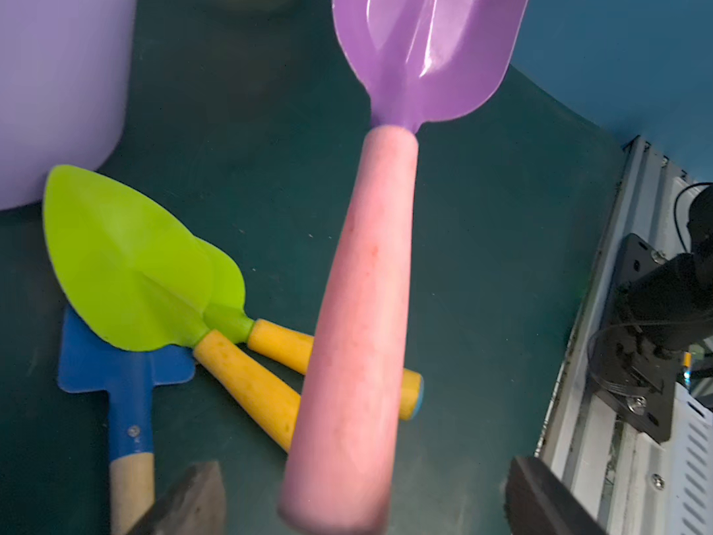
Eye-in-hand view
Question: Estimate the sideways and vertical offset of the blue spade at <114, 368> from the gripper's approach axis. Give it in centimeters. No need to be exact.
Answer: 12cm to the left, 7cm down

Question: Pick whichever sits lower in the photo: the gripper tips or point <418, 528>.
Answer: point <418, 528>

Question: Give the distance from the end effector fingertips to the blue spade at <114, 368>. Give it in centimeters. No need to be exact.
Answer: around 17cm

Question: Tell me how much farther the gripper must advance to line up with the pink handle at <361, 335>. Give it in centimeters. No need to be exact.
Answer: around 1cm

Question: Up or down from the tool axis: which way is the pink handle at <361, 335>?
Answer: up

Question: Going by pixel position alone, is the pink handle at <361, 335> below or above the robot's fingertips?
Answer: above

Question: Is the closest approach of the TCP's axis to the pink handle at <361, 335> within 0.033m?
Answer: yep

